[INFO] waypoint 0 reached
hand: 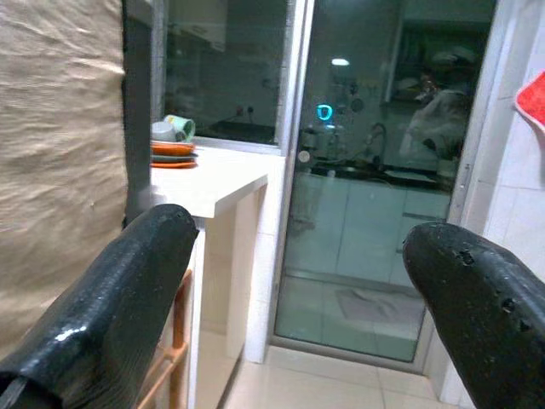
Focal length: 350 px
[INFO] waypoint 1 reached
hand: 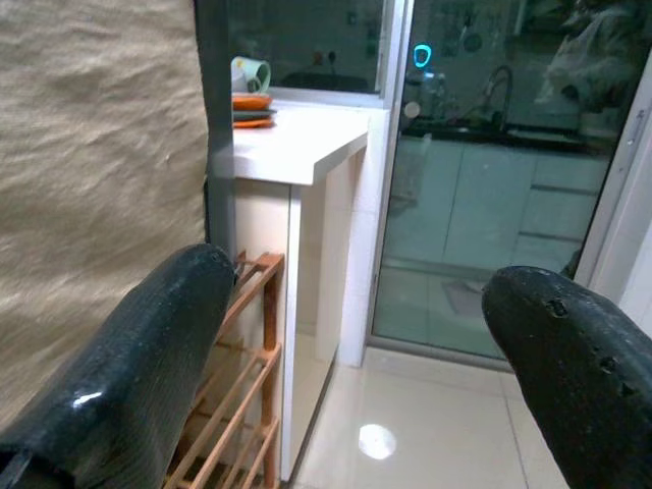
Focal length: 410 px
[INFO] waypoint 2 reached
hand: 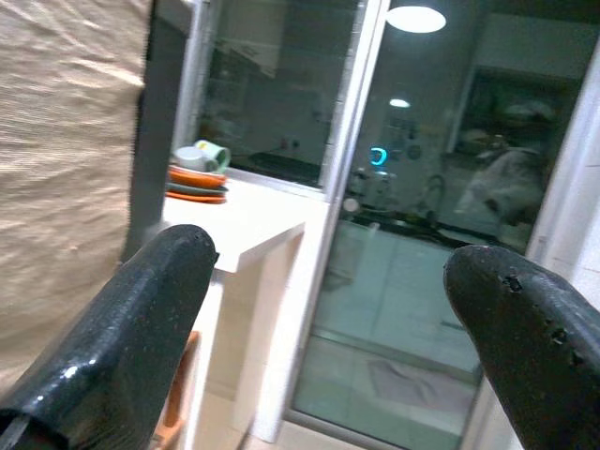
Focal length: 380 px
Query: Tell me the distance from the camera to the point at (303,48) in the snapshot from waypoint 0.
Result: It's about 107.9 cm away.
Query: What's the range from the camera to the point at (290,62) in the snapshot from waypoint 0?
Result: Estimated at 106.8 cm.
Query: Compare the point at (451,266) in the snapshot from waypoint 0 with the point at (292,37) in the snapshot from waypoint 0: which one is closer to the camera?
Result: I'd say the point at (451,266) in the snapshot from waypoint 0.
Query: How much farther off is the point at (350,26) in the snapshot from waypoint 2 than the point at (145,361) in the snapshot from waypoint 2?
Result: Around 96.9 cm deeper.
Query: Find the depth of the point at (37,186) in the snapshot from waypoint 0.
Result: That's 32.8 cm.
